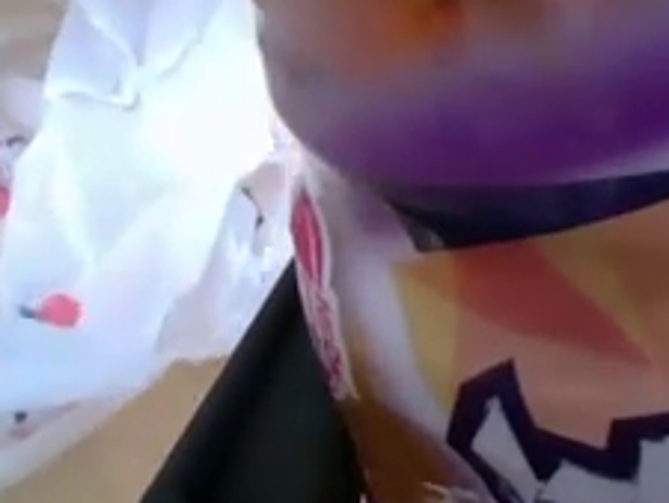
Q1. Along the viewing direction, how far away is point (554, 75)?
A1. It's about 5.9 cm away.

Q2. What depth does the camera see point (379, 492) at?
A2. 9.0 cm from the camera.

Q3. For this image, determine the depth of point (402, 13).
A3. The depth is 6.1 cm.

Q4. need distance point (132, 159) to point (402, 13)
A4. 31.1 cm

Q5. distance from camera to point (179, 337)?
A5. About 29.1 cm.

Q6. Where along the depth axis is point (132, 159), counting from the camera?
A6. 36.3 cm, roughly.

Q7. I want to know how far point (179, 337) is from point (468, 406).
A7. That's roughly 22.3 cm.

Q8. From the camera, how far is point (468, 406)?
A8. 7.4 cm from the camera.

